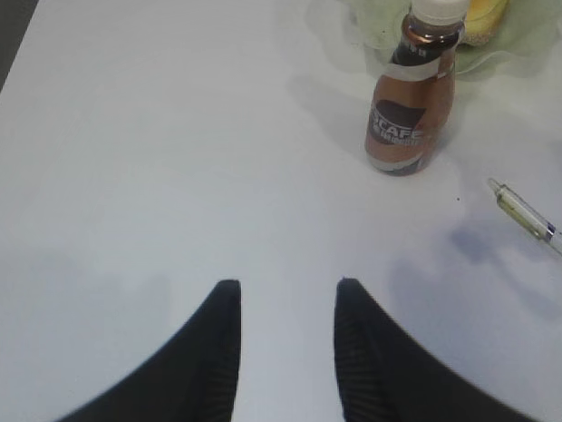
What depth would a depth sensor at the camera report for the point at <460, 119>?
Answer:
41.1 cm
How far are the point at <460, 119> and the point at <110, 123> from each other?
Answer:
33.5 cm
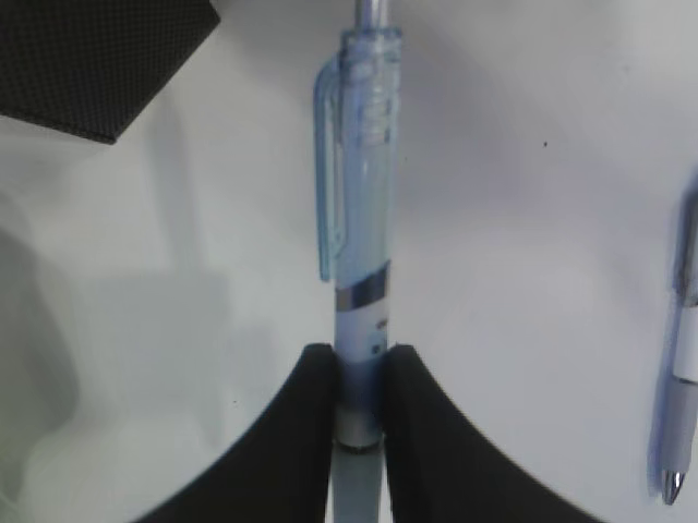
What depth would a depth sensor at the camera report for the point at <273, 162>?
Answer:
22.9 cm
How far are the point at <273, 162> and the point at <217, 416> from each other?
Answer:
11.3 cm
